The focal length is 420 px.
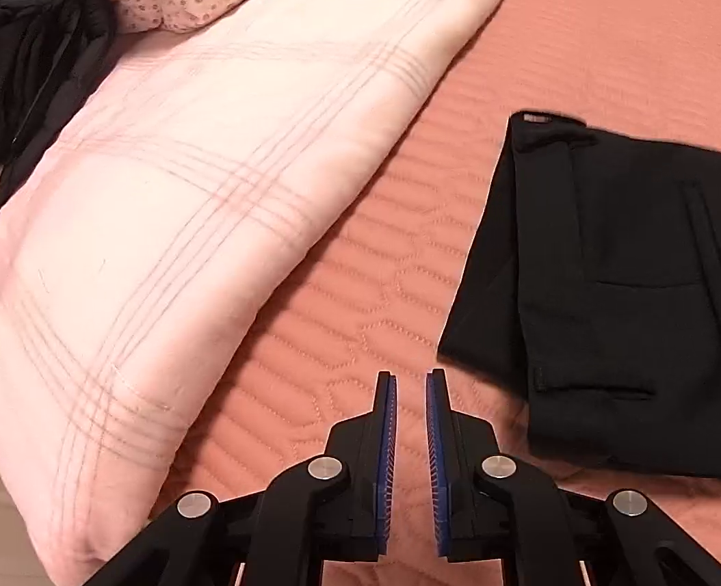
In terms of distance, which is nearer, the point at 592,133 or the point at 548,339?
the point at 548,339

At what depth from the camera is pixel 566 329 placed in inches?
7.26

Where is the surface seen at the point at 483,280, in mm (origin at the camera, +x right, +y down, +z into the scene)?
(64, -6, 215)

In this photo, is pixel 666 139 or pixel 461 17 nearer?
pixel 666 139

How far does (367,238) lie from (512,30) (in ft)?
0.864

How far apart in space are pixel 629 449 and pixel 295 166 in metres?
0.235

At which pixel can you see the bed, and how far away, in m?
(684, 25), 0.291 m

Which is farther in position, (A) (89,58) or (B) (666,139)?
(A) (89,58)

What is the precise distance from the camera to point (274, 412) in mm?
221

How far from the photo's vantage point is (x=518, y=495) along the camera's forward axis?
65mm

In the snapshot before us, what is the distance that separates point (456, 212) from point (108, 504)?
25.8cm

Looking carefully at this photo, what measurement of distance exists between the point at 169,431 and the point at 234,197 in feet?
0.437

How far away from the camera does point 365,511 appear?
0.231 feet

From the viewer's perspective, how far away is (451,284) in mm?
228

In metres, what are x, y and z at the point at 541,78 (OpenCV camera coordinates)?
(0.142, -0.174, 0.287)

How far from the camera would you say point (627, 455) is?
0.150m

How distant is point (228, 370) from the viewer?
0.784ft

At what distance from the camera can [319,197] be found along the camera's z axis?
0.244 meters
